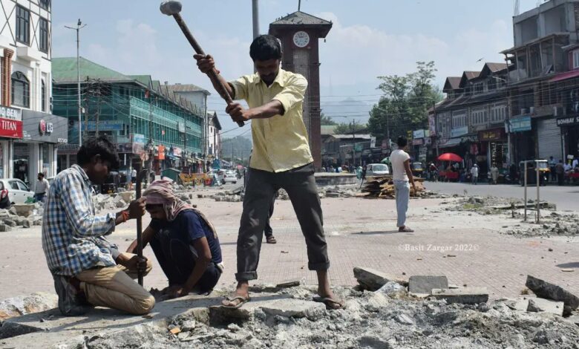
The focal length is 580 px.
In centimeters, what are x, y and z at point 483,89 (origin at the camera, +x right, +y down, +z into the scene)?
(1880, -823, 5650)

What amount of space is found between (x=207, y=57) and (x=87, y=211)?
1.33m

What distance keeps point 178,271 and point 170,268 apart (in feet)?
0.28

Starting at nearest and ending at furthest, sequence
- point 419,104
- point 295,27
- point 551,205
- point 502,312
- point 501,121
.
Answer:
point 502,312 < point 551,205 < point 295,27 < point 501,121 < point 419,104

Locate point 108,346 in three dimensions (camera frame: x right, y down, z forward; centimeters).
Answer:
(-110, 104, 352)

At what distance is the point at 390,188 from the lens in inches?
977

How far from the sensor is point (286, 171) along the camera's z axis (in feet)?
14.2

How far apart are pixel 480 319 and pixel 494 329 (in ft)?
0.44

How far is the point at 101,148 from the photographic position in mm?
4203

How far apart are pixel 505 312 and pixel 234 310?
1.88 m

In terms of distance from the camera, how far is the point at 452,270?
6.88m

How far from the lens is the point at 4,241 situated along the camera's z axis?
38.1ft

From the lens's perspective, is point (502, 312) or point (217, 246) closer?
point (502, 312)

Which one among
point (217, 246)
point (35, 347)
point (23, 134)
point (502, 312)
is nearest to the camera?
point (35, 347)

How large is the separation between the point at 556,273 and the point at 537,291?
1989mm

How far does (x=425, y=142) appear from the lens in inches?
2667

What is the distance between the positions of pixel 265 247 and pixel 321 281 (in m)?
4.88

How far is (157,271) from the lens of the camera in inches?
288

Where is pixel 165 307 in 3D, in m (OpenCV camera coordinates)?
(-0.92, 0.99, 4.32)

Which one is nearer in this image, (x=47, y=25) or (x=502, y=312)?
(x=502, y=312)

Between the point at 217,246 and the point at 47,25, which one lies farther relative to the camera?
the point at 47,25

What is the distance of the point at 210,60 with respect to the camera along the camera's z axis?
3.94 meters

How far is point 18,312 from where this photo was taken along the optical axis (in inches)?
184
